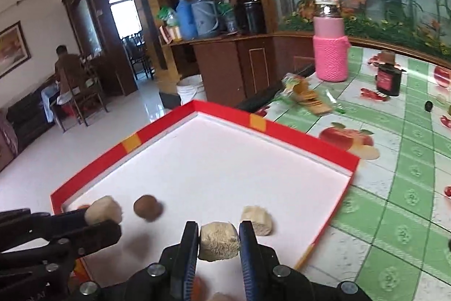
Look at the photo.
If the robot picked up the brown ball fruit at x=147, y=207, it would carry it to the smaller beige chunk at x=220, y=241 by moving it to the right in the frame.
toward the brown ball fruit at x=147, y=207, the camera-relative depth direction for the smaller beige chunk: farther
